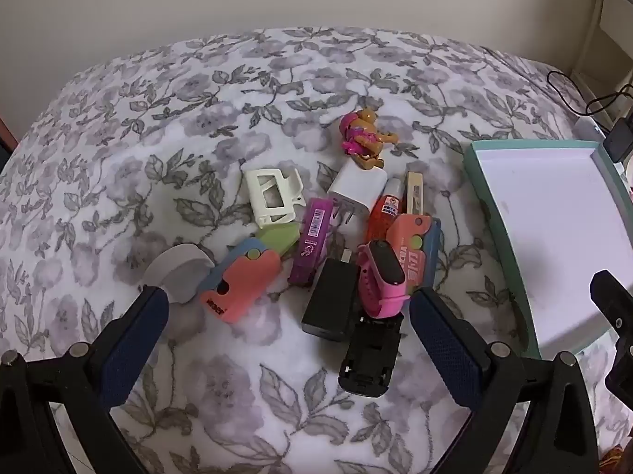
Is the white charger near x=359, y=190 too wide for the robot's fingers, which open to 0.02 meters? Answer yes or no.
Answer:
yes
vertically in the picture, does the black charger near x=331, y=299 go down or up to reach the white charger near x=359, y=190?
Answer:
up
Against the white charger near x=359, y=190, is the pink watch down or up in the picture?
Answer:
down
